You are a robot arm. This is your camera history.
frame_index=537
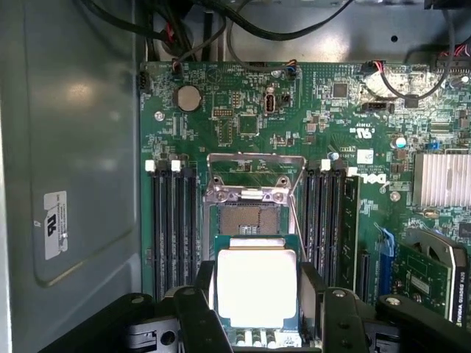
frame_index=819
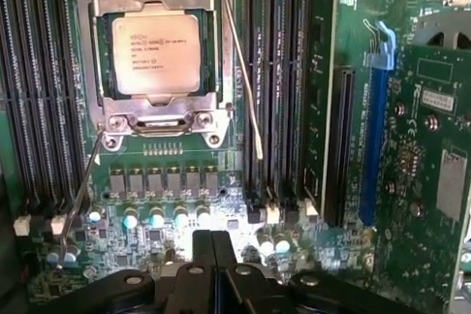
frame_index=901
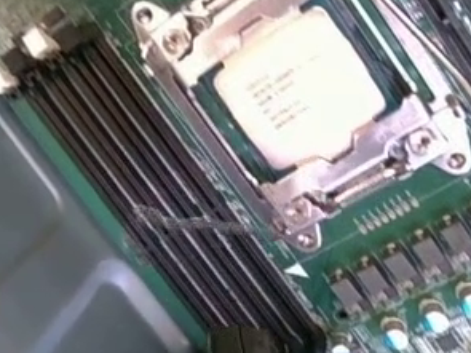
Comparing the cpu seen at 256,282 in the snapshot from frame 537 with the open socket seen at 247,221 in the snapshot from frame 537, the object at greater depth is the open socket.
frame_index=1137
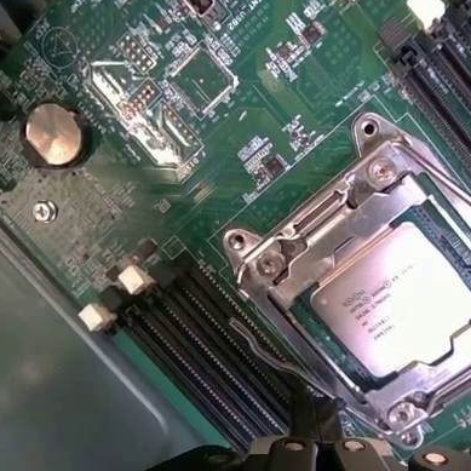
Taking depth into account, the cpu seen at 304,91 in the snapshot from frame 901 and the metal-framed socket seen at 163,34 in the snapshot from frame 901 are 49 millimetres apart.
